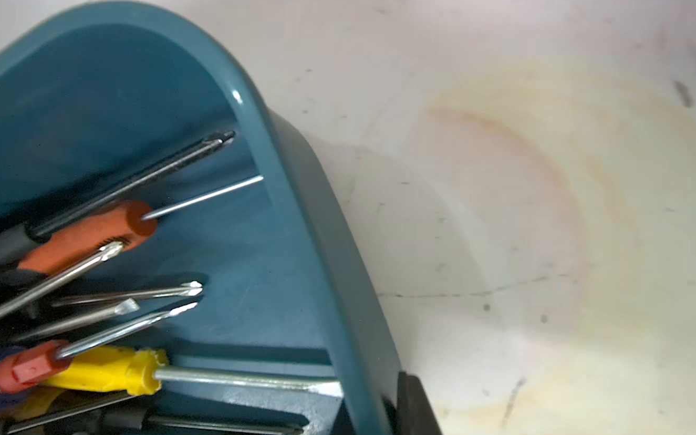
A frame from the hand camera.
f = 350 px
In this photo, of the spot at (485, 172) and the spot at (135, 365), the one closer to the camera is the spot at (485, 172).
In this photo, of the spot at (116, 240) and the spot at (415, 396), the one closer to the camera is the spot at (415, 396).
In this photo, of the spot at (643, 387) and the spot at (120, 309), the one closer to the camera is the spot at (643, 387).
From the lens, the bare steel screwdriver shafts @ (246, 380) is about 14.6 centimeters away.
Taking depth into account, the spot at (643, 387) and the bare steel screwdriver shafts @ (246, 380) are 14.4 centimeters apart.
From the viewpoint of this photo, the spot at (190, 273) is 15.5 centimeters away.
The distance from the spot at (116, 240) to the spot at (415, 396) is 12.1 centimeters.
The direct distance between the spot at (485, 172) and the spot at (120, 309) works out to 15.3 centimeters.
